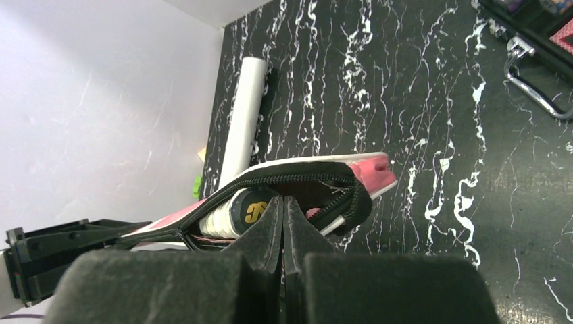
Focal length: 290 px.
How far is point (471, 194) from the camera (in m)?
0.40
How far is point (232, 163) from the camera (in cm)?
70.6
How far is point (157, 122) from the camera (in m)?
0.85
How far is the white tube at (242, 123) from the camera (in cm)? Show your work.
Real size: about 6.3 cm
Opposite edges: (231, 122), (256, 126)
Apparent size = sqrt((256 - 231)^2 + (126 - 122)^2) = 25 px
Distance = focal length * real size / apparent size = 290 * 6.3 / 25 = 73.1 cm
